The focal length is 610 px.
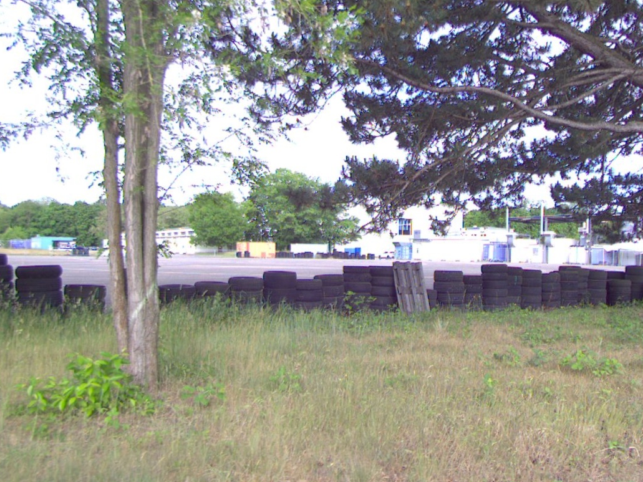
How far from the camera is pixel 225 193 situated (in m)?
5.61

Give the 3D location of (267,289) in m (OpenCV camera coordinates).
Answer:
(-0.96, 0.84, 11.11)

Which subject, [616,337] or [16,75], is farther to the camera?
[616,337]

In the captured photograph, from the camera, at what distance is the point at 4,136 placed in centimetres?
612

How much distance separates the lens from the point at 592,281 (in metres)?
16.3

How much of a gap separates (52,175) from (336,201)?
4580 millimetres

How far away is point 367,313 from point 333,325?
1.61 meters

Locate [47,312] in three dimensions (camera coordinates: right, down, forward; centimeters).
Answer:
(-363, 92, 828)

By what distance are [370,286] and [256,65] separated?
9.99m

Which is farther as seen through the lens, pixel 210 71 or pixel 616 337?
pixel 616 337

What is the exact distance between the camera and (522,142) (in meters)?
14.3

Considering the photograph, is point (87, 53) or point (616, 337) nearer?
point (87, 53)

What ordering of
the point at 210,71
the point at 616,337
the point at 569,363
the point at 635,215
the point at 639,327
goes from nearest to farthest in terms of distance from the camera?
the point at 210,71, the point at 569,363, the point at 616,337, the point at 639,327, the point at 635,215

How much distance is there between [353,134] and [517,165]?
652 centimetres

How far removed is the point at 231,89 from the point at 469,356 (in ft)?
11.6

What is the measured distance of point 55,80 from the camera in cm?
599

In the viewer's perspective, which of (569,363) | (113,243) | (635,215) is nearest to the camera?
(113,243)

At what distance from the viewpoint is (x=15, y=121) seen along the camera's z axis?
20.0 feet

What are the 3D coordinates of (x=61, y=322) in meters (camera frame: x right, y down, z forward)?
(-3.26, 0.99, 7.85)

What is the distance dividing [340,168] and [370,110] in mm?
1442

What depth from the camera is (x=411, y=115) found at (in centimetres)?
1017

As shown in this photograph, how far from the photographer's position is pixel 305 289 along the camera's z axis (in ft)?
38.1

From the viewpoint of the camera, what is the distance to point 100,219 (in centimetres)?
518
